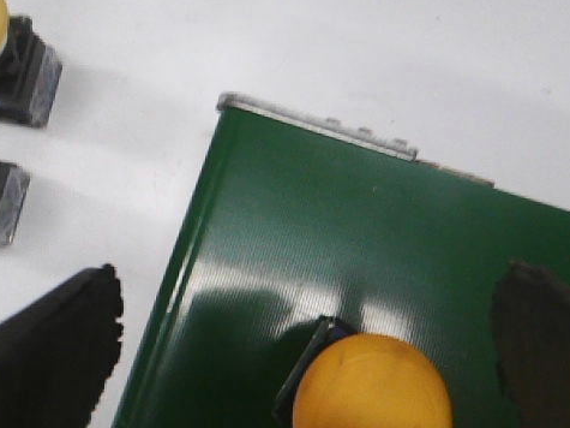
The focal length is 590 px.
Input: Is the gap between the camera and pixel 544,373 smaller than 2in? Write 1 for yes and 0 for no.
Output: 0
Input: By how much does the camera's distance to pixel 316,73 exceed its distance to pixel 168,424? (in inches)
Output: ~3.5in.
Input: how far is pixel 521,235 from pixel 90,117 in real life
(in inches)
Output: ~8.0in.
Input: How far into the scene is pixel 185,3, counting from the camera? (in inches)
Output: ~11.9in.
